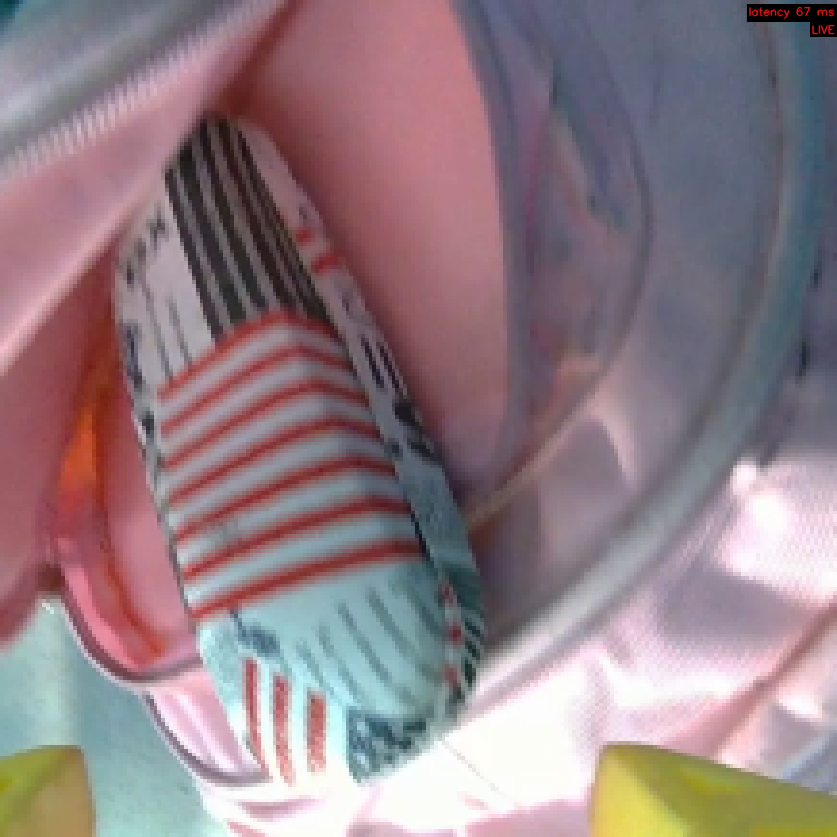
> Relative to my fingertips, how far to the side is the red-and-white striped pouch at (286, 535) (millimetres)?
Approximately 9 mm to the left.
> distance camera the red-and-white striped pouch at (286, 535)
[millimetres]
That's 134 mm.
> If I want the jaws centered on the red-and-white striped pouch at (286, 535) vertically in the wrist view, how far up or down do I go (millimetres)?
Should be 6 mm up.
